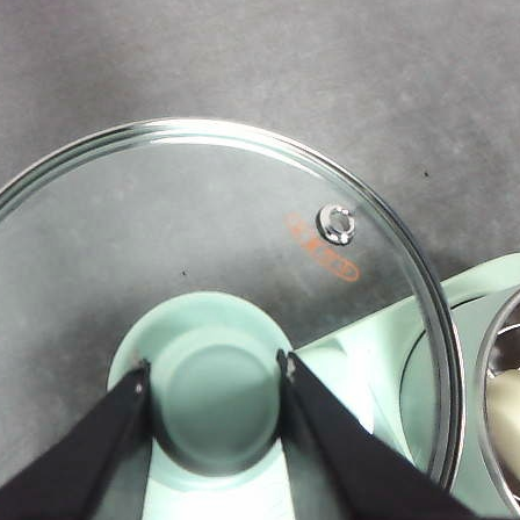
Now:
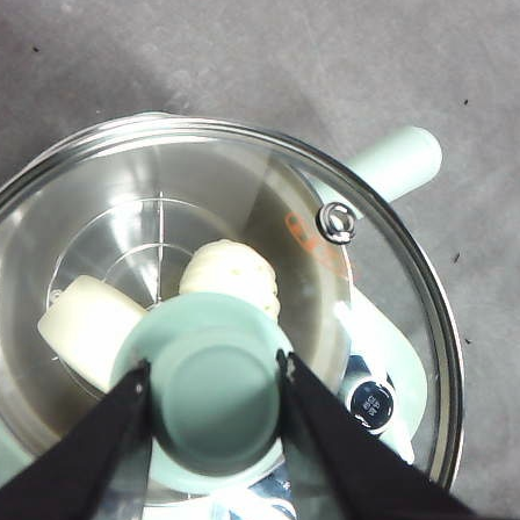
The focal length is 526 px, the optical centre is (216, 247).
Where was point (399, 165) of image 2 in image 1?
out of view
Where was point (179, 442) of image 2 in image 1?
moved
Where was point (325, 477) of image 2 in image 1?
on the gripper
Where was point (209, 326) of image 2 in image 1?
moved
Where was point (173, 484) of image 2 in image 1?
moved
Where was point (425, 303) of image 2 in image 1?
moved
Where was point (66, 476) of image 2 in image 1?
on the gripper
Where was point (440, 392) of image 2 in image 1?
moved
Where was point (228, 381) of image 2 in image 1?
moved
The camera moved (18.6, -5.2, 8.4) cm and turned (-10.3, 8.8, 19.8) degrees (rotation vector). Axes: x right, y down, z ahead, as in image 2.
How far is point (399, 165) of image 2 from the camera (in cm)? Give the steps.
Match in image 1: out of view, so can't triangulate
Estimated depth ≈ 26.7 cm
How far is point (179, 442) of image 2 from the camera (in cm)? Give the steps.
Match in image 1: it moved, so can't triangulate
Estimated depth ≈ 10.3 cm
